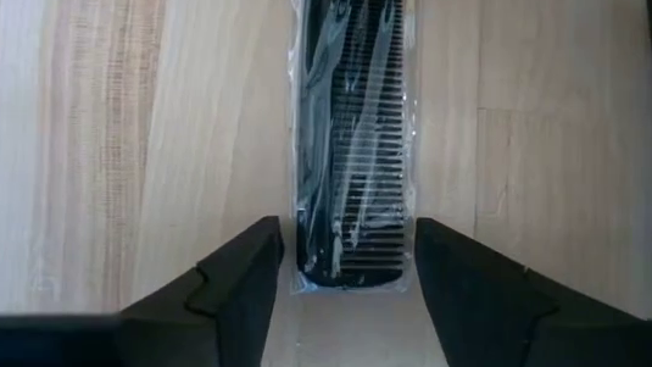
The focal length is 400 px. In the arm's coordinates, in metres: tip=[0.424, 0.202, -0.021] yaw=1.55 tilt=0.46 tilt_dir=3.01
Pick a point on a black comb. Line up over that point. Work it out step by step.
Black comb: pixel (352, 168)
Where the gripper would land: (351, 236)
Error right in the picture ~ -0.001 m
Error up in the picture ~ 0.017 m
Picture right, in the arm's axes = (cos(yaw), sin(yaw)) = (cos(1.55), sin(1.55)) = (0.021, 1.000)
Picture up, in the arm's axes = (-sin(yaw), cos(yaw)) = (-1.000, 0.021)
Move = error right * picture right + error up * picture up = -0.001 * (0.021, 1.000) + 0.017 * (-1.000, 0.021) = (-0.017, -0.001) m
New position = tip + move = (0.424, 0.202) + (-0.017, -0.001) = (0.407, 0.201) m
Distance to move = sqrt((-0.017)**2 + (-0.001)**2) = 0.017 m
Lined up to begin with (within 0.02 m)? 0.017 < 0.02, so yes
